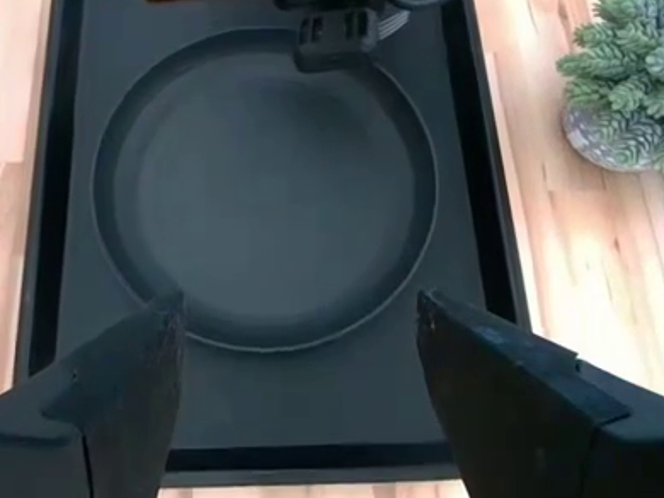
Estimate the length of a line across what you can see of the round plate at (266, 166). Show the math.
Actual size ≈ 25.7 cm
Edge pixels: (108, 128), (417, 259)
Size in the image = √((417 - 108)² + (259 - 128)²) = 336 px
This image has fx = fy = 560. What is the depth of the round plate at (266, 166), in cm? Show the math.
Depth = focal length · actual size / size in the image = 560 · 25.7 / 336 = 42.8 cm
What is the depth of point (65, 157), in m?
0.44
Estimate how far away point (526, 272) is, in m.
0.41
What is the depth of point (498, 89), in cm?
46.1
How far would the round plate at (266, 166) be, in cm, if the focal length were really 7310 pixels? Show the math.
Depth = focal length · actual size / size in the image = 7310 · 25.7 / 336 = 559.1 cm
